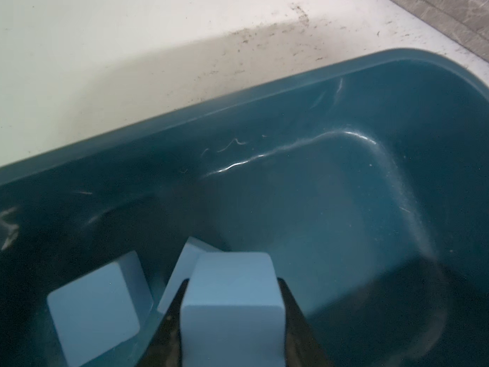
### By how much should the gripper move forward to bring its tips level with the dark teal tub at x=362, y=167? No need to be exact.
Roughly 8 cm.

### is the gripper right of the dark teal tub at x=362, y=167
No.

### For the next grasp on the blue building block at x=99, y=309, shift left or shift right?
Left.

